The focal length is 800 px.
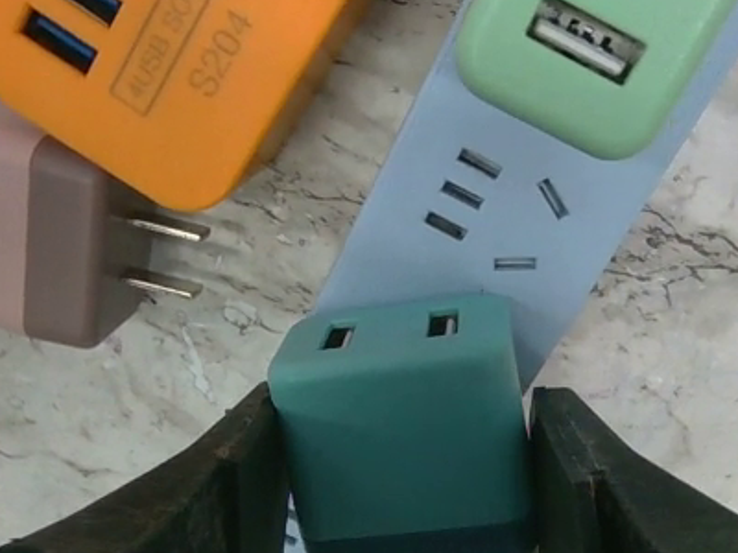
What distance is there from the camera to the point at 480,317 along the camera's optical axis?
13.3 cm

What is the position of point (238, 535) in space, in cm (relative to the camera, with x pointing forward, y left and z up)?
(10.0, 1.6, -3.2)

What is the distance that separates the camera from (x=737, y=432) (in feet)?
0.584

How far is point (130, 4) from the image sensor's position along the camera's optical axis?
0.135 m

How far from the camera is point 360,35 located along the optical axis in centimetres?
16.0

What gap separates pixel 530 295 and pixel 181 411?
0.313ft

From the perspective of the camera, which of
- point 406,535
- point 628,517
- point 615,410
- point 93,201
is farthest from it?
point 615,410

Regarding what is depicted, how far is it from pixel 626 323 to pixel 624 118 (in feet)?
0.310

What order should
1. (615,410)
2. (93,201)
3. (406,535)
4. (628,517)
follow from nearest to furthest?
(628,517) → (406,535) → (93,201) → (615,410)

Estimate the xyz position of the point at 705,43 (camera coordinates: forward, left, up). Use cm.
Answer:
(8.4, -3.6, 2.5)

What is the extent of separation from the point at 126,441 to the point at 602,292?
120 millimetres

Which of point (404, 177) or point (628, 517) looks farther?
point (404, 177)

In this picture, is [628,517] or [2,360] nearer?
[628,517]

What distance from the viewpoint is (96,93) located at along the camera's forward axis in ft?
0.462

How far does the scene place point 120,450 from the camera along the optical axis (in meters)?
0.203

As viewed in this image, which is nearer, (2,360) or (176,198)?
(176,198)

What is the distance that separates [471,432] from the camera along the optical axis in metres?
0.126

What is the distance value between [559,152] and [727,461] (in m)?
0.096

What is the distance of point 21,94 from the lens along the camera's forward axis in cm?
14.3

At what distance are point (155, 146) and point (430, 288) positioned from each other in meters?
0.054

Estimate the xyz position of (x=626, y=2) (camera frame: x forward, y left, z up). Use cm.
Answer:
(8.3, -2.7, 2.9)

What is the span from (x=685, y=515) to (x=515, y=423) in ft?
0.154

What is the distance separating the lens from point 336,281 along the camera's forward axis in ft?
0.490
